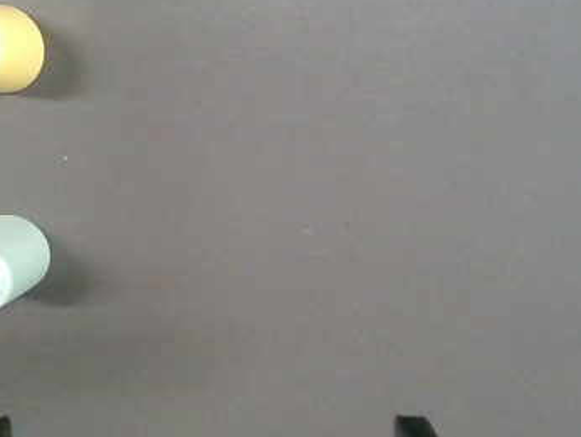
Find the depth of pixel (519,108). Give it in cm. Depth: 61.5 cm.
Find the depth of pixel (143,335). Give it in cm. Depth: 62.1 cm.
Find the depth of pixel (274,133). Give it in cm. Depth: 59.3 cm.
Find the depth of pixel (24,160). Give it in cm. Depth: 57.2 cm.
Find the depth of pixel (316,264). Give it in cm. Depth: 62.5 cm.
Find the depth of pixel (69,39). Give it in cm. Depth: 55.4 cm.
